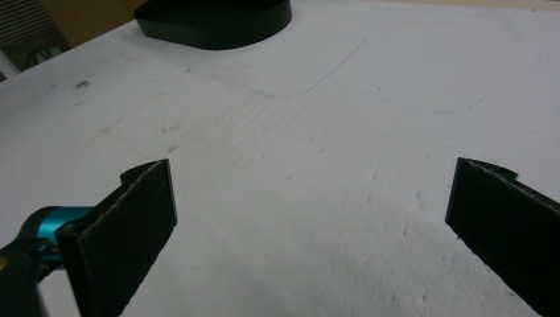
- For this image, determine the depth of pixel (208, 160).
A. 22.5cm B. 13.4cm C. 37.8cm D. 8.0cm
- A
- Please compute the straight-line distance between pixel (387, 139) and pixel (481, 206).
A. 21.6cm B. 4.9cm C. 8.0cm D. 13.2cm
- D
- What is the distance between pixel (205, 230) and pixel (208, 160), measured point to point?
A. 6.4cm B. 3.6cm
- A
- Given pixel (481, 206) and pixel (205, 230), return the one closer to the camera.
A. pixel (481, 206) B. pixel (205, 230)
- A
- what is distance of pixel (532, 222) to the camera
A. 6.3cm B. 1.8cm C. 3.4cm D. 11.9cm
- A
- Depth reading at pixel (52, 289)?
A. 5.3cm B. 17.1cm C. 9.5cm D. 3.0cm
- B
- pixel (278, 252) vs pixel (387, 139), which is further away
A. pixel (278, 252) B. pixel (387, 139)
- B
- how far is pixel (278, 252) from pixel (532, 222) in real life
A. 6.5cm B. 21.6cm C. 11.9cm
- C
